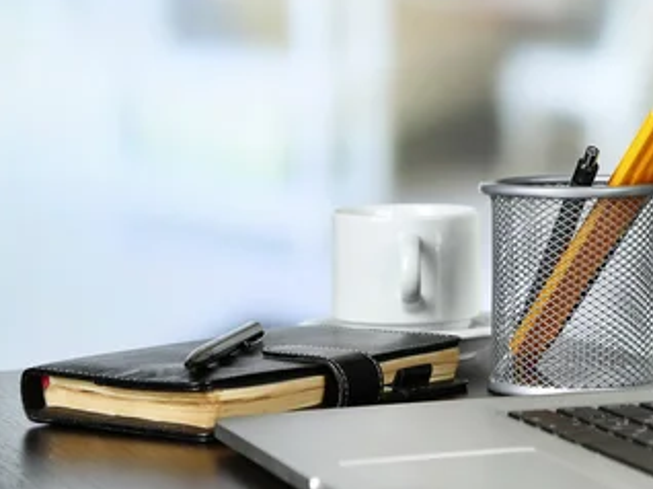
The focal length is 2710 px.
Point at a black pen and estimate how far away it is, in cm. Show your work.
Pixel: (565, 220)
Endpoints: (528, 307), (594, 146)
Size in the image = √((594 − 528)² + (307 − 146)²) = 174 px
True size ≈ 8.6 cm
Depth = focal length × true size ÷ size in the image = 2710 × 8.6 ÷ 174 = 133.9 cm
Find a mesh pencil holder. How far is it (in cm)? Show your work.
Pixel: (575, 286)
Endpoints: (567, 177), (575, 389)
Size in the image = √((575 − 567)² + (389 − 177)²) = 212 px
True size ≈ 10.5 cm
Depth = focal length × true size ÷ size in the image = 2710 × 10.5 ÷ 212 = 134.2 cm
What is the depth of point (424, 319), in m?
1.449
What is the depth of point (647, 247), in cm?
136.4
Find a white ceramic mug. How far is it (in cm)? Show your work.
Pixel: (407, 266)
Endpoints: (335, 264), (475, 268)
Size in the image = √((475 − 335)² + (268 − 264)²) = 140 px
True size ≈ 7.5 cm
Depth = focal length × true size ÷ size in the image = 2710 × 7.5 ÷ 140 = 145.2 cm
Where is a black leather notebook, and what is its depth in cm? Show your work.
Pixel: (243, 379)
Endpoints: (25, 399), (456, 358)
Size in the image = √((456 − 25)² + (399 − 358)²) = 433 px
True size ≈ 20.1 cm
Depth = focal length × true size ÷ size in the image = 2710 × 20.1 ÷ 433 = 125.8 cm
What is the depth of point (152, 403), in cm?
123.3
